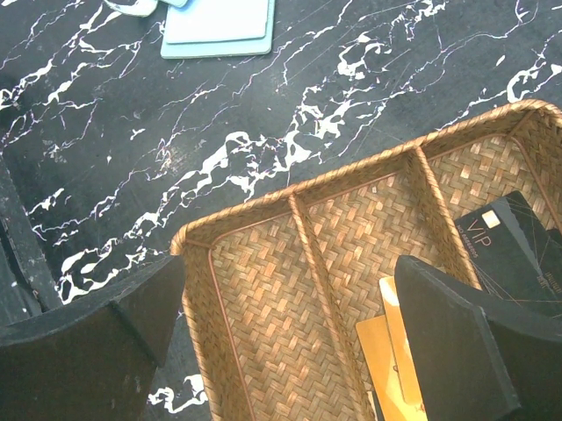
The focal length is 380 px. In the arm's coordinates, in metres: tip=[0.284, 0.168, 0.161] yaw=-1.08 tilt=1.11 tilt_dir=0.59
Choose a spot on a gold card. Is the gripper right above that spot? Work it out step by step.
Gold card: at (379, 354)
Going straight down, the gripper lands at: (305, 273)
Gap right in the image ≈ 0.043 m
Gap up in the image ≈ -0.053 m
Image right, in the arm's axes = (cos(yaw), sin(yaw)) = (cos(-1.08), sin(-1.08)) = (0.471, -0.882)
Image up, in the arm's axes = (-sin(yaw), cos(yaw)) = (0.882, 0.471)
Move = gap right × image right + gap up × image up = 0.043 × (0.471, -0.882) + (-0.053) × (0.882, 0.471) = (-0.026, -0.063) m
Goal = tip + move = (0.284, 0.168) + (-0.026, -0.063) = (0.258, 0.105) m
Distance to move = √((-0.026)² + (-0.063)²) = 0.068 m
Lined up (within 0.02 m)? 0.068 ≥ 0.02, so no
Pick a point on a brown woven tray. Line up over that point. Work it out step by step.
Brown woven tray: at (291, 253)
Going straight down, the gripper lands at: (305, 273)
Gap right in the image ≈ -0.019 m
Gap up in the image ≈ 0.020 m
Image right, in the arm's axes = (cos(yaw), sin(yaw)) = (cos(-1.08), sin(-1.08)) = (0.471, -0.882)
Image up, in the arm's axes = (-sin(yaw), cos(yaw)) = (0.882, 0.471)
Move = gap right × image right + gap up × image up = -0.019 × (0.471, -0.882) + 0.020 × (0.882, 0.471) = (0.009, 0.026) m
Goal = tip + move = (0.284, 0.168) + (0.009, 0.026) = (0.293, 0.194) m
Distance to move = √(0.009² + 0.026²) = 0.028 m
Lined up before moving (within 0.02 m)? 0.028 ≥ 0.02, so no
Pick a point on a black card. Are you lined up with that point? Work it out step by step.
Black card: at (527, 271)
Going straight down, the gripper lands at: (305, 273)
Gap right in the image ≈ 0.144 m
Gap up in the image ≈ 0.002 m
Image right, in the arm's axes = (cos(yaw), sin(yaw)) = (cos(-1.08), sin(-1.08)) = (0.471, -0.882)
Image up, in the arm's axes = (-sin(yaw), cos(yaw)) = (0.882, 0.471)
Move = gap right × image right + gap up × image up = 0.144 × (0.471, -0.882) + 0.002 × (0.882, 0.471) = (0.070, -0.126) m
Goal = tip + move = (0.284, 0.168) + (0.070, -0.126) = (0.354, 0.042) m
Distance to move = √(0.070² + (-0.126)²) = 0.144 m
Lined up (within 0.02 m)? 0.144 ≥ 0.02, so no
